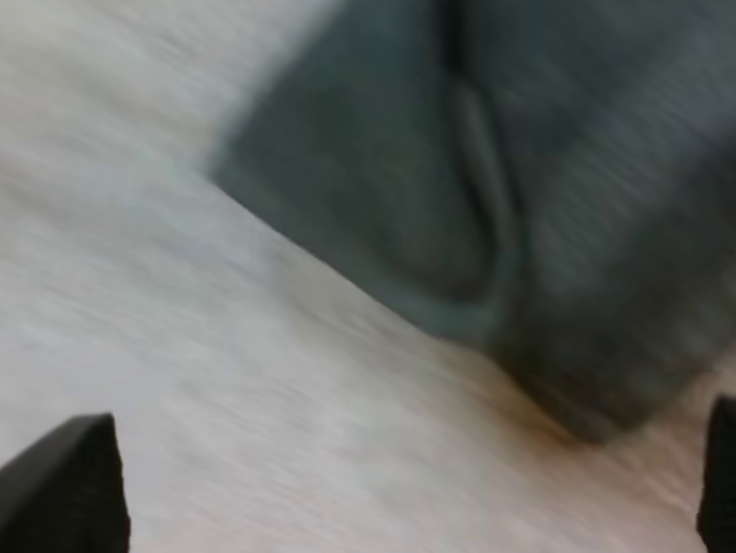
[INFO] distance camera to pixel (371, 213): 27.6 centimetres
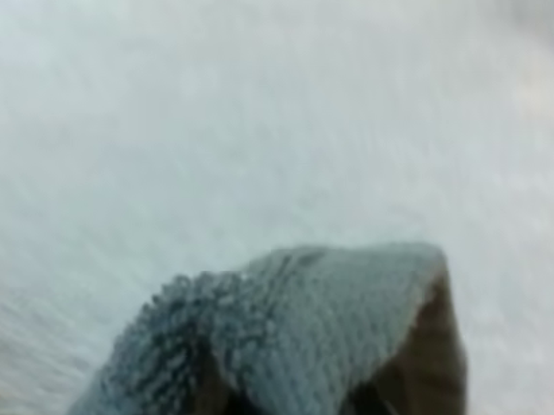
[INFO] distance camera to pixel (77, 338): 45.9 centimetres
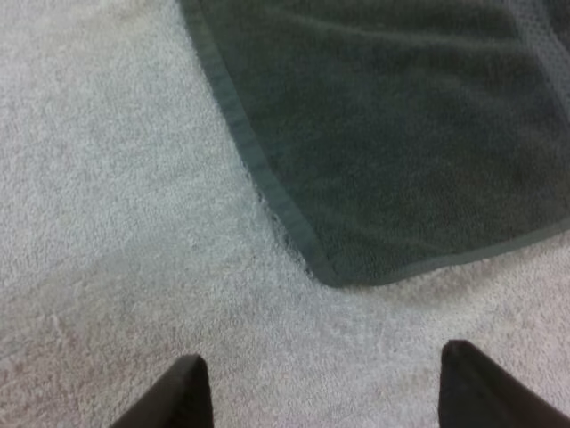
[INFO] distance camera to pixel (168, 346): 29.6 centimetres
